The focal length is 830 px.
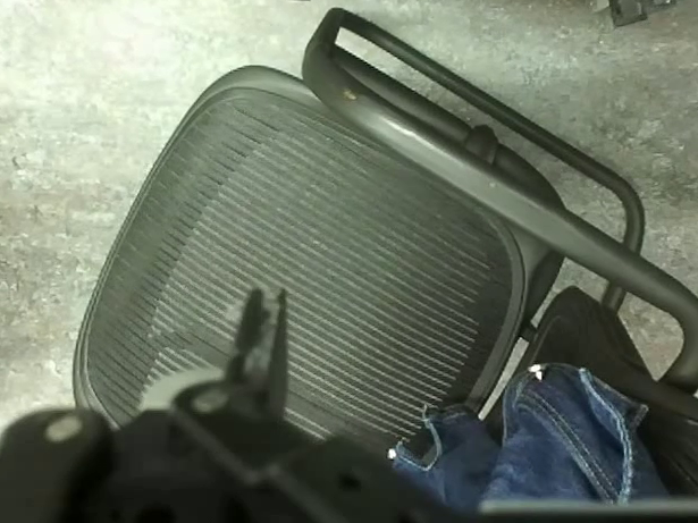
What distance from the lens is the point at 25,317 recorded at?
4.864 ft

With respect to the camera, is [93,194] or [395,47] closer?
[395,47]

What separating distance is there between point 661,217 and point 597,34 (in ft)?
0.943

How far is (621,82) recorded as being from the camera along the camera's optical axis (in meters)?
1.199

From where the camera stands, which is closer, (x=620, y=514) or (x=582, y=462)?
(x=620, y=514)

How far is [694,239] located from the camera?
4.078 feet

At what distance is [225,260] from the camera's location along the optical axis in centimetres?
95.6

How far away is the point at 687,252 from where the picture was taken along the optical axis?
1.249 meters

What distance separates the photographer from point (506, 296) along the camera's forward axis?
90.1 cm

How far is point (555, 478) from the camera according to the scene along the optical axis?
0.554m

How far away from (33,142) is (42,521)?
140.2 cm

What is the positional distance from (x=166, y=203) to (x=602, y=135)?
65.5cm

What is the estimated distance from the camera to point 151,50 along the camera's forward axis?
4.277ft

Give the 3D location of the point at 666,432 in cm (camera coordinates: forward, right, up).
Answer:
(57.6, 21.6, -11.6)

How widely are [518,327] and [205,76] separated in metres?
0.681

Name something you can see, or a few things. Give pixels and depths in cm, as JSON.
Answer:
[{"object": "chair seat", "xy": [343, 253], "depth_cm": 93.1}]

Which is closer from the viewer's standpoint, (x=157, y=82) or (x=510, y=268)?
(x=510, y=268)

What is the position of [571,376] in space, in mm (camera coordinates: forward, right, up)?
(601, 158, -81)
